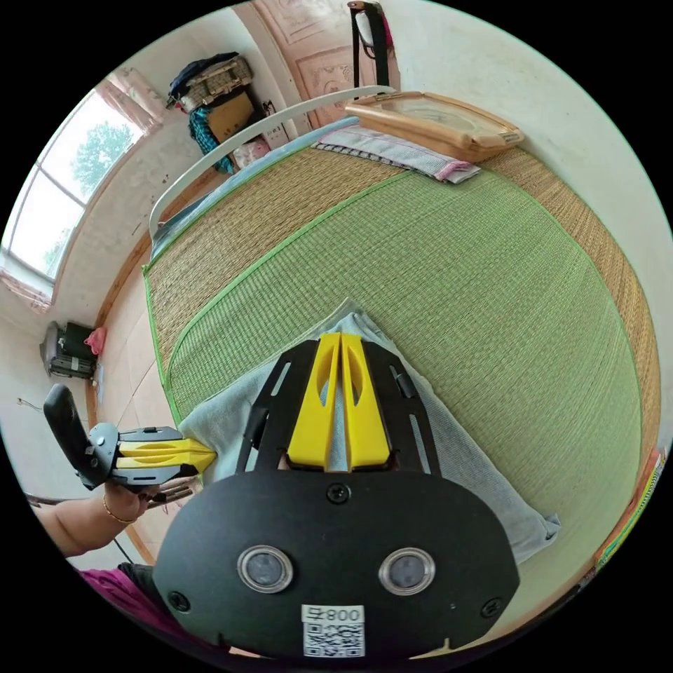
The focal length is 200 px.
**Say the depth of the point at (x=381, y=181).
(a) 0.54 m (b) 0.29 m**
(b)

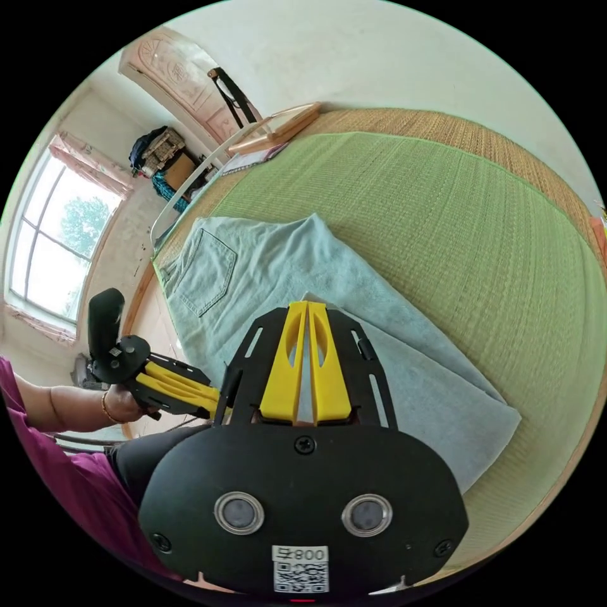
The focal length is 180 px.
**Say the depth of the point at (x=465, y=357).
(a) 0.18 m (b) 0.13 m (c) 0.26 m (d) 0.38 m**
(a)

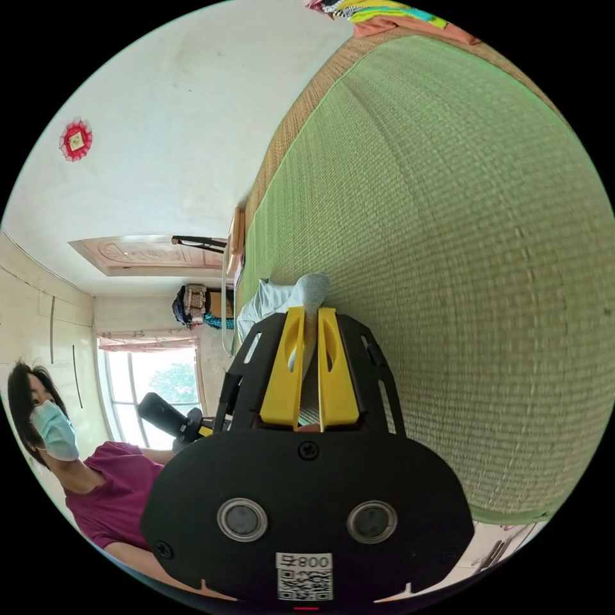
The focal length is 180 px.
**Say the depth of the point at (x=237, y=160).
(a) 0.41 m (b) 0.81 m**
(b)

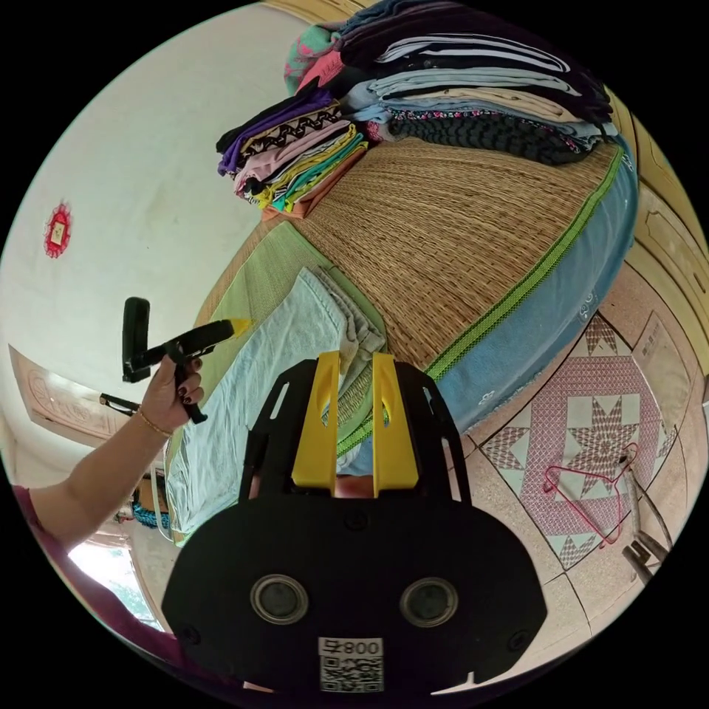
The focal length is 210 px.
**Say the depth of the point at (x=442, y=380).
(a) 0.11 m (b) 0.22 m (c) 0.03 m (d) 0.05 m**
(b)

